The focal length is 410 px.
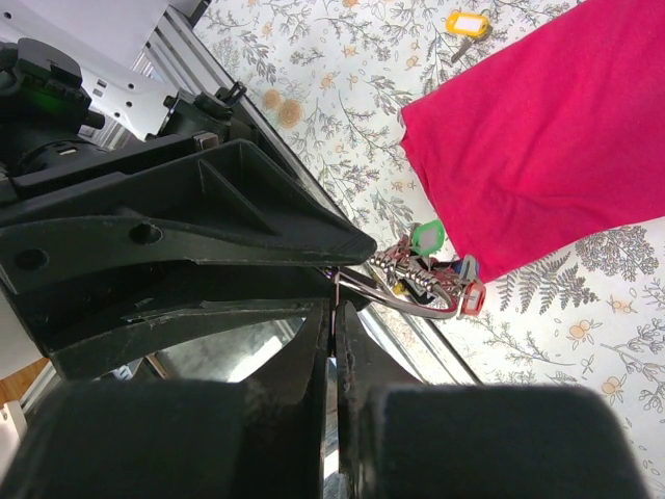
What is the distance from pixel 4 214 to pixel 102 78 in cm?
35.3

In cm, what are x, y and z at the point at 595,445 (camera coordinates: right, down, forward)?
(2.0, 1.5, 3.1)

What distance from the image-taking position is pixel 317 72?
53.9 cm

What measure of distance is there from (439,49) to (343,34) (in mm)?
132

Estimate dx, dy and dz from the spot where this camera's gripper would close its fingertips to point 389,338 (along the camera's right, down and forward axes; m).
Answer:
(0.064, 0.082, 0.336)

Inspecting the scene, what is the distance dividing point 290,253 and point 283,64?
499mm

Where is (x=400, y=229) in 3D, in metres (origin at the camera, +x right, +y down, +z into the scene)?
(0.076, -0.030, 0.483)

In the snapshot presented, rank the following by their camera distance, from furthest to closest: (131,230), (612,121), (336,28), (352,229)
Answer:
(336,28), (612,121), (352,229), (131,230)

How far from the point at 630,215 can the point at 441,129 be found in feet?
0.649

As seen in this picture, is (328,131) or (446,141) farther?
(328,131)

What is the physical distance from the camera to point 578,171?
38.4cm

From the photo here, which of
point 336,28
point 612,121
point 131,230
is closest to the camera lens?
point 131,230

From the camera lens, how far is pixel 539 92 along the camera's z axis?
15.85 inches

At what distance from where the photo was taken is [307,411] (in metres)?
0.045

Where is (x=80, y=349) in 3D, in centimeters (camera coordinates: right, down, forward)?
(-9.1, 3.4, 14.4)

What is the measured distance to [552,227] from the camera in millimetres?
390

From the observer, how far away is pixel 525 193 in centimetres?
40.5

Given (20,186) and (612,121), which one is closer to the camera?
(20,186)

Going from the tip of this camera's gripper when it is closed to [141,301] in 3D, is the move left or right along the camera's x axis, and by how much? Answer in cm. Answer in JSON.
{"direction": "left", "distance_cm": 7.5}

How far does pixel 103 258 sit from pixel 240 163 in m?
0.069

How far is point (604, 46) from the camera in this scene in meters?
0.379

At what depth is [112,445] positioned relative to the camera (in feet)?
0.102

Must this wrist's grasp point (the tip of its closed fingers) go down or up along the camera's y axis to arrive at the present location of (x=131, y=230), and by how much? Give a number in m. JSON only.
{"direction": "up", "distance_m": 0.026}

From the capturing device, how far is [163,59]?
67.2 centimetres

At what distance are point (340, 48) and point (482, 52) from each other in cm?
18.1

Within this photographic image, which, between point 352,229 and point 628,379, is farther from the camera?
point 628,379

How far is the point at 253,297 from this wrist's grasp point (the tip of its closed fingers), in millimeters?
33
